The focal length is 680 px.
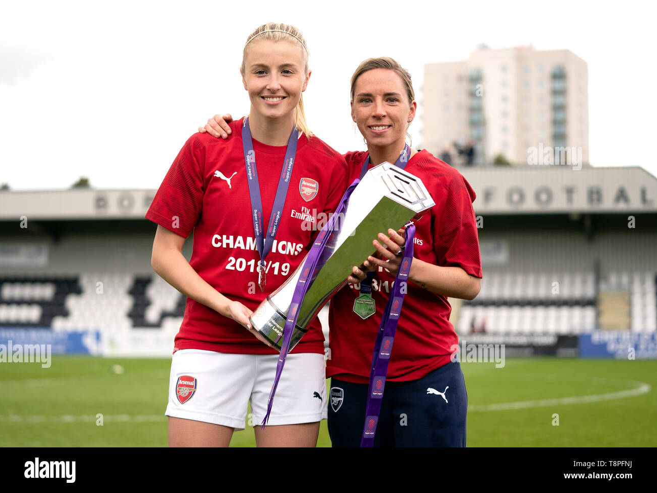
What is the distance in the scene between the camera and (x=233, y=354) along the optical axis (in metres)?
2.43

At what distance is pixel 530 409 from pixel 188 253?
16339 millimetres

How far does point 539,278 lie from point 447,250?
21.7m

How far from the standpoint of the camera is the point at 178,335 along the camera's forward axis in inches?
98.8

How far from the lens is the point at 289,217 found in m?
2.47

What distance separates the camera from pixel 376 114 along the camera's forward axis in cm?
252

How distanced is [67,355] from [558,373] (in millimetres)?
13866

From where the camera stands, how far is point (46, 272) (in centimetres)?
2543

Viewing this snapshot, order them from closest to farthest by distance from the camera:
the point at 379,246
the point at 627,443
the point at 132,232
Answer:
the point at 379,246
the point at 627,443
the point at 132,232

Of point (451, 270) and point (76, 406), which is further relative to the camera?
point (76, 406)

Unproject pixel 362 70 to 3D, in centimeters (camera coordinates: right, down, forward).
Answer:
(13, -67, 261)

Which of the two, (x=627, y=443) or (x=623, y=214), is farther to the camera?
(x=623, y=214)

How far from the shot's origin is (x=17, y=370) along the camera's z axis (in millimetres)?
15662

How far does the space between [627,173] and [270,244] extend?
20605 millimetres

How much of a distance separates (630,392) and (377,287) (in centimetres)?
1003

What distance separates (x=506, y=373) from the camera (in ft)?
47.7

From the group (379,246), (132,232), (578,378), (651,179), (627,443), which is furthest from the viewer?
(132,232)

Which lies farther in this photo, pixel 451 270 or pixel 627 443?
pixel 627 443

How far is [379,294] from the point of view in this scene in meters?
2.55

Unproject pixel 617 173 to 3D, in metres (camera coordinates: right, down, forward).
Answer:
(8.81, -2.22, 20.78)

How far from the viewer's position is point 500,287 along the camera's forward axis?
23.3 metres

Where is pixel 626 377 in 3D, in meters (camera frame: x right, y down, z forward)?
(5.85, 2.58, 13.42)

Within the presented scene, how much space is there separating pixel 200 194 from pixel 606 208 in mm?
20288
